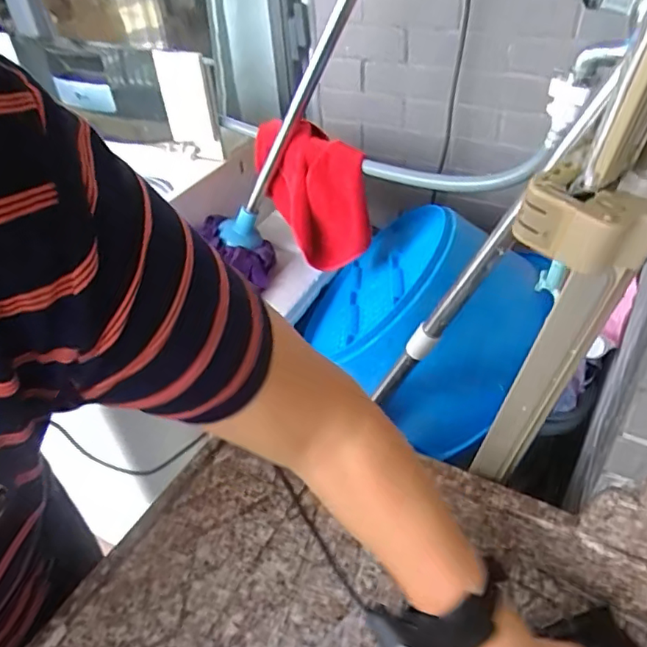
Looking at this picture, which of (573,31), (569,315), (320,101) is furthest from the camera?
(320,101)

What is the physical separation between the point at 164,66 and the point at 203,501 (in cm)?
67.5

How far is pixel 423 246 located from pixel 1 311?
634 millimetres

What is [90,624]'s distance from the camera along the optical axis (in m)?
0.483

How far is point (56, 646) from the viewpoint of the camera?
1.540 ft

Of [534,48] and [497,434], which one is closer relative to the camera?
[497,434]

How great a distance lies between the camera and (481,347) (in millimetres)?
722

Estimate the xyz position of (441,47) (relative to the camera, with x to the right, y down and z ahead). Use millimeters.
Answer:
(170, -397, 811)

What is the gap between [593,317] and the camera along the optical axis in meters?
0.408

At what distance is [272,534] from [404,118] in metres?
0.664

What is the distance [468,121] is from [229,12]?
652 mm

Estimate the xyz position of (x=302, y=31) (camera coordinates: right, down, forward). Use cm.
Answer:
(-3.8, -52.4, 101.4)

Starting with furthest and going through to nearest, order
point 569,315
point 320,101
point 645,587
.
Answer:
point 320,101, point 645,587, point 569,315

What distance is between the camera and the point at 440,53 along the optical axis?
817 mm

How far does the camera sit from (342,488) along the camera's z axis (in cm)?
38.2

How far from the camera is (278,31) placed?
3.559ft

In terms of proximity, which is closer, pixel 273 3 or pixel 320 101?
pixel 320 101

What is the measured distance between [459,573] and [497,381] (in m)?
0.350

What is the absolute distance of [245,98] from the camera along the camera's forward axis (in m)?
1.281

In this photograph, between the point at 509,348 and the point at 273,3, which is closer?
the point at 509,348

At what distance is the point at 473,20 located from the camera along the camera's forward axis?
30.34 inches

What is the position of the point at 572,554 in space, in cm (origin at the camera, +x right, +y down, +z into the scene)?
(23.4, 21.7, 53.0)

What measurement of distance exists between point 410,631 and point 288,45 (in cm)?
101.0
